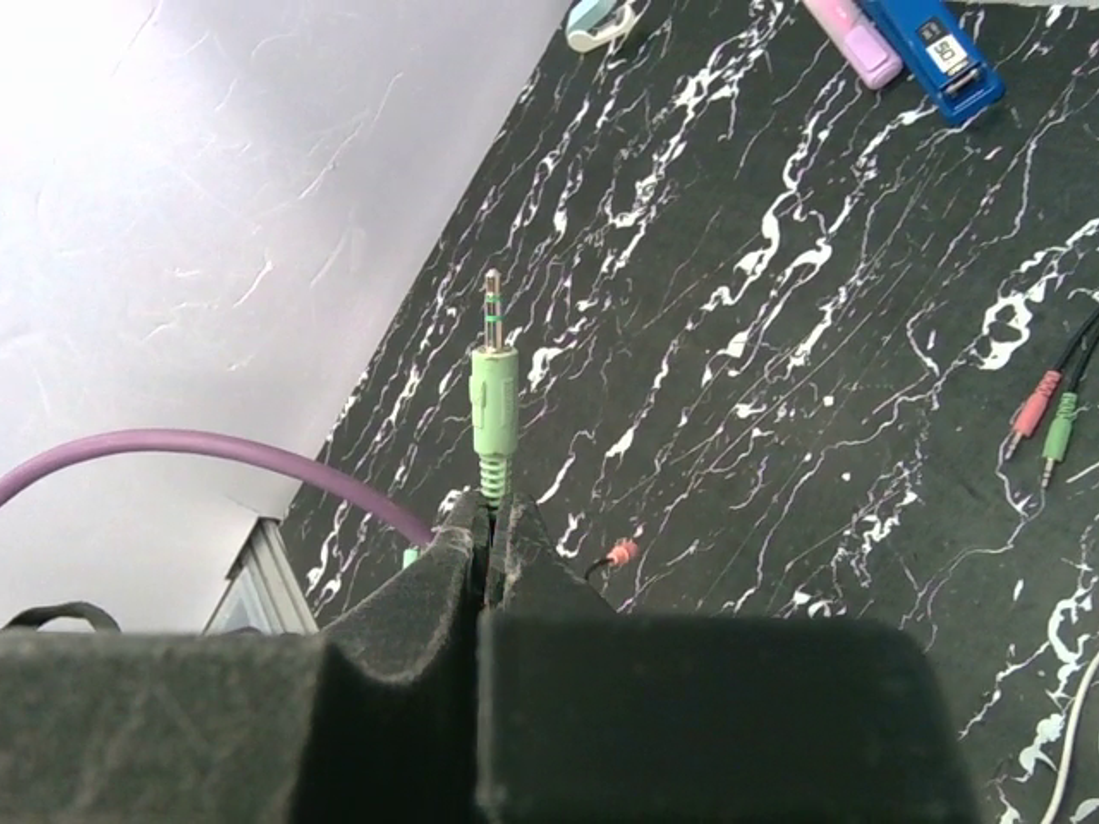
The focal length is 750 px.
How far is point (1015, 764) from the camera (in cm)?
33.2
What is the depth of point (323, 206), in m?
0.77
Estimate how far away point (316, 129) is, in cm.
73.3
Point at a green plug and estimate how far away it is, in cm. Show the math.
Pixel: (1056, 436)
Edge pixels: (1044, 486), (1070, 392)
Apparent size = √((1070 - 1044)² + (486 - 392)²) = 98 px
Physical size ≈ 4.8 cm
Depth = focal length · physical size / apparent size = 750 · 4.8 / 98 = 36.7 cm
